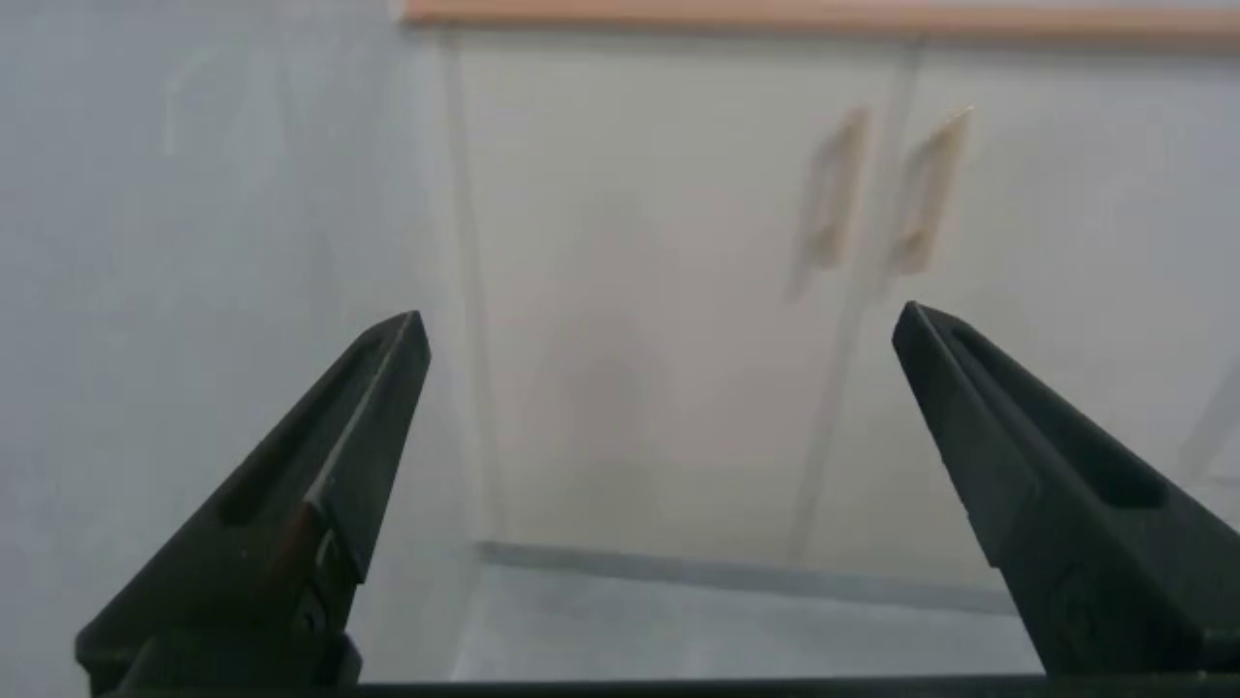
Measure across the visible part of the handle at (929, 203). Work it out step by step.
Real size ≈ 13.7 cm
Endpoints: (913, 269), (950, 119)
Size in the image = √((950 - 913)² + (269 - 119)²) = 154 px
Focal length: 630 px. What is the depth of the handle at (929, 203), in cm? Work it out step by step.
Distance = focal length · real size / size in the image = 630 · 13.7 / 154 = 56.0 cm
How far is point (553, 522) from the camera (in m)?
0.833
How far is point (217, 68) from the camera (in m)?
0.360
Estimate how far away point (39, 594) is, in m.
0.285
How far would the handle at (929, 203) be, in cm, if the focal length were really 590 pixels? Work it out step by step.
Distance = focal length · real size / size in the image = 590 · 13.7 / 154 = 52.5 cm
